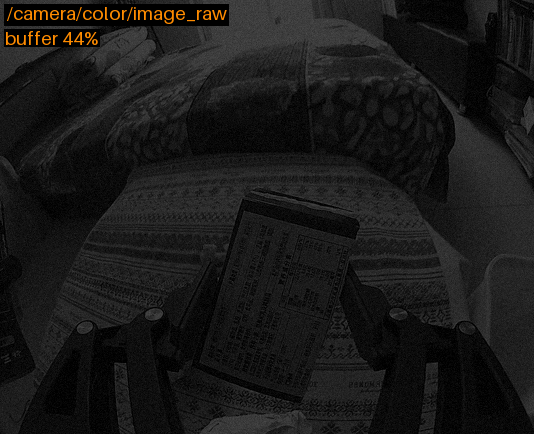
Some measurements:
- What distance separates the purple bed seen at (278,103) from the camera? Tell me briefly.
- Around 0.440 m.
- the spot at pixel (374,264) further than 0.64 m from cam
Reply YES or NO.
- NO
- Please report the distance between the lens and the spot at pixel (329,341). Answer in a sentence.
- I'd estimate 0.226 m.
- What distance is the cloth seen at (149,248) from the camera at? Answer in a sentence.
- The camera is 0.356 m from the cloth seen at (149,248).
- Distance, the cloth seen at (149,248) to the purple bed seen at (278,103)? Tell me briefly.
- Somewhere around 0.346 m.
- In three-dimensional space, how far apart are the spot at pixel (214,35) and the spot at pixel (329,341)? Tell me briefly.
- Just about 2.759 m.
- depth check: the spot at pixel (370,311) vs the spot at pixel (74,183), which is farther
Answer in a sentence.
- The spot at pixel (74,183) is the more distant one.
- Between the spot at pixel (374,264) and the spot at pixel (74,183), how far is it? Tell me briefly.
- Best guess: 0.926 m.
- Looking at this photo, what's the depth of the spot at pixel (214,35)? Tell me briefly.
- Looks like 2.033 m.
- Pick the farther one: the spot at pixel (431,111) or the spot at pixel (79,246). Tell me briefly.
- the spot at pixel (79,246)
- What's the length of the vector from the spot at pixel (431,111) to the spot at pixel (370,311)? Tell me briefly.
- Estimated: 0.466 m.
